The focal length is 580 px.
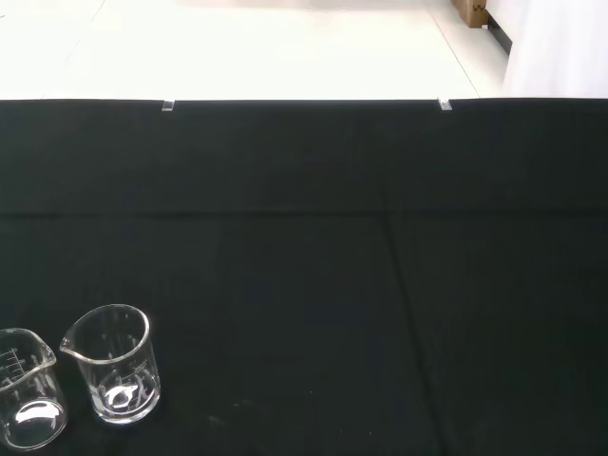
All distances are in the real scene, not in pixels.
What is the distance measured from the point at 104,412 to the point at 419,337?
0.327 meters

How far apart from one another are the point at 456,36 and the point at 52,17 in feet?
7.291

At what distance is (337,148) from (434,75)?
2134 mm

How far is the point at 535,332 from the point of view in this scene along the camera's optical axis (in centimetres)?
64.4

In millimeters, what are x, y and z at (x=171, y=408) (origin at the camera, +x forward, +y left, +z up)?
(561, 130, -173)

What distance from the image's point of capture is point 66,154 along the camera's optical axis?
0.892 meters

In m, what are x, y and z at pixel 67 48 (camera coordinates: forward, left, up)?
(2.901, 1.179, 0.894)

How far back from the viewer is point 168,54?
2.912 metres

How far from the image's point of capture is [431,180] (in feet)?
2.823

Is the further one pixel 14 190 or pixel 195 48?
pixel 195 48

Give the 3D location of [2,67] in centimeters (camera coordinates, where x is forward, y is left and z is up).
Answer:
(270.7, 140.4, 74.6)

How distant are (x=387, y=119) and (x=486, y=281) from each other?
1.300 ft

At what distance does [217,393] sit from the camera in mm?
575

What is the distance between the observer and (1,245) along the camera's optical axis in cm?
73.2

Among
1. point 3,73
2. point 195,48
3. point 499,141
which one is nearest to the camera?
point 499,141

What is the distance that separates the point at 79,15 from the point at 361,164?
2.910m

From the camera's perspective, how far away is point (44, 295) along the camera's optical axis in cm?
66.9

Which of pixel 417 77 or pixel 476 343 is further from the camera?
pixel 417 77

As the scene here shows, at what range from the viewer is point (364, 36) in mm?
3219

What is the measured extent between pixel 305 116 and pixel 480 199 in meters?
0.339

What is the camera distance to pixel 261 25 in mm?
3272

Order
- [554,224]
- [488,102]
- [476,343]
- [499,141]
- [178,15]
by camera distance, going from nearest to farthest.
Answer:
[476,343]
[554,224]
[499,141]
[488,102]
[178,15]
